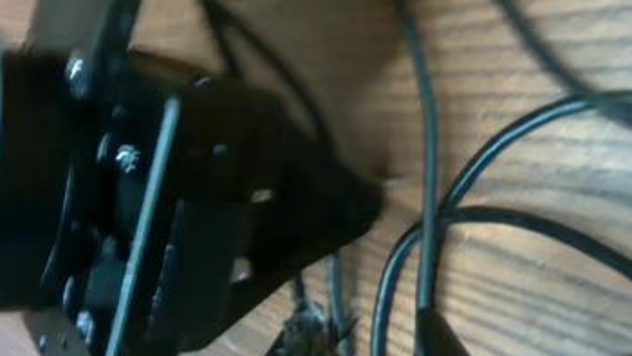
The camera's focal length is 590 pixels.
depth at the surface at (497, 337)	176 mm.
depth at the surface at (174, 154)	106 mm.
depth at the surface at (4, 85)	111 mm.
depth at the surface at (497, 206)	175 mm.
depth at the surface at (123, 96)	119 mm.
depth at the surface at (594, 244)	155 mm.
